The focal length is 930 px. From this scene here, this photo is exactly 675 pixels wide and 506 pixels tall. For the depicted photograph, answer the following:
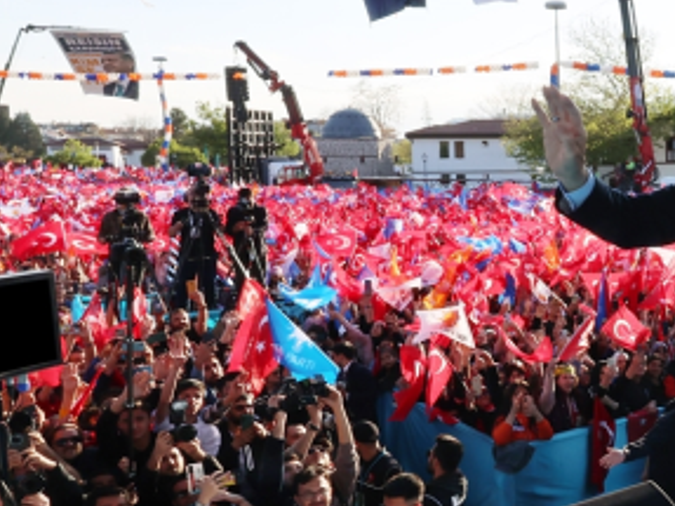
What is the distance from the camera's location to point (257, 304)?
271 inches

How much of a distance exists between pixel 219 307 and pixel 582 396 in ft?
19.8

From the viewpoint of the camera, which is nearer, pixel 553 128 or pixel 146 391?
pixel 553 128

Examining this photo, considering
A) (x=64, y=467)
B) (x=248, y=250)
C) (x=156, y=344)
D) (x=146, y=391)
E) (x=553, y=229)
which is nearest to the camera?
(x=64, y=467)

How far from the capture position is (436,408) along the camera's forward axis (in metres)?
7.29

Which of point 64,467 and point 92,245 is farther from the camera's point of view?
point 92,245

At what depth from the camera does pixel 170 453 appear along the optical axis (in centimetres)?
575

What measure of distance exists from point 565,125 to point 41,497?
3.59 meters

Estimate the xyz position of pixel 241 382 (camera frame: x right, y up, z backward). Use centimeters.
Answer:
(-67, -92, -689)

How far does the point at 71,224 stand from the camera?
49.4ft

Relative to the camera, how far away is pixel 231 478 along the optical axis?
539cm

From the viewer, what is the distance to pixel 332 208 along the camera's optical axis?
1912cm

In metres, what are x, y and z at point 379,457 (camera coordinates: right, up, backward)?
(0.28, -1.27, -5.90)

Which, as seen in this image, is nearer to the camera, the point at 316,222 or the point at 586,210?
the point at 586,210

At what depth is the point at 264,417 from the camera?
6865 millimetres

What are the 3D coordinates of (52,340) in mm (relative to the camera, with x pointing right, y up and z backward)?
(-824, -251, -2906)

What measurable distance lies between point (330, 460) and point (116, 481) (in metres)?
1.19

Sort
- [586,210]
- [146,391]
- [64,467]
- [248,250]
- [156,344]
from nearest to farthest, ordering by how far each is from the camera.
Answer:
[586,210] → [64,467] → [146,391] → [156,344] → [248,250]

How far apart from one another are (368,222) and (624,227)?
1382 centimetres

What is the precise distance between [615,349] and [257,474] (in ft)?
14.0

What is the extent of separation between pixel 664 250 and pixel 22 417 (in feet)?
21.3

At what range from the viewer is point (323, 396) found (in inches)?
253

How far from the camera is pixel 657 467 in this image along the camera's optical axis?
5694mm
